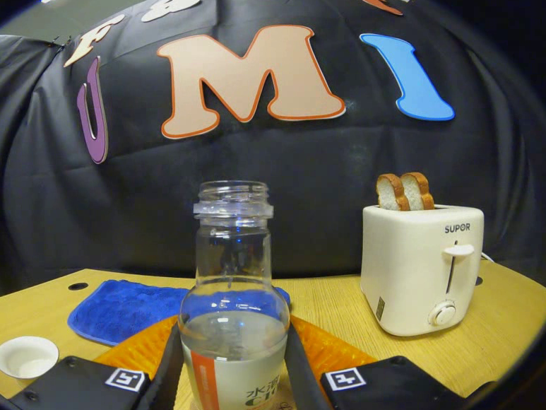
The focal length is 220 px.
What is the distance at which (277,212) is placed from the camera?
1.349 ft

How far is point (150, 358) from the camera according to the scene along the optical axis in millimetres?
63

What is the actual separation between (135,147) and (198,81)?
0.221 metres

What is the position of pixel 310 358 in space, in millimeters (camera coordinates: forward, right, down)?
(79, 24, 85)

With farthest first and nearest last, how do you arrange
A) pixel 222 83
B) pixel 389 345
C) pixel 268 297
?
pixel 222 83
pixel 389 345
pixel 268 297

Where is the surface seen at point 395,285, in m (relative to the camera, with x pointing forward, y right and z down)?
(0.205, 0.155, 0.100)

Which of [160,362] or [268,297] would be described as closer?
[160,362]

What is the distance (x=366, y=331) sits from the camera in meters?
0.214

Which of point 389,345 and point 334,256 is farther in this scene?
point 334,256

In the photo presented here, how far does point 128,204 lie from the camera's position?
0.417 metres

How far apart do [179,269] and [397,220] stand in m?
0.458

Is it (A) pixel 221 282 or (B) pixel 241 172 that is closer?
(A) pixel 221 282

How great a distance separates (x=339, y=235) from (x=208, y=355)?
37.5 centimetres

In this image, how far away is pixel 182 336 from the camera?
0.293 feet

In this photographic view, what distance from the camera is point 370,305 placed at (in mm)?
275

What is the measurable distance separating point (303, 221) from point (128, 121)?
1.553 ft

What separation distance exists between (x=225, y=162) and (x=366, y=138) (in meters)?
0.289

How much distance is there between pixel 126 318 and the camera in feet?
0.683

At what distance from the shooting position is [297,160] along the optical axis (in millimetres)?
393

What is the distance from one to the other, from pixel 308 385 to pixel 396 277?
0.657 feet

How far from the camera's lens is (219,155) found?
0.395 metres

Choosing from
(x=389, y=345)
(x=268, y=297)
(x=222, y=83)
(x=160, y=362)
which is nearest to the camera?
(x=160, y=362)

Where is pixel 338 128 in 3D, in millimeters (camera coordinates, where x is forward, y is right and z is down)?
(378, 134, -174)
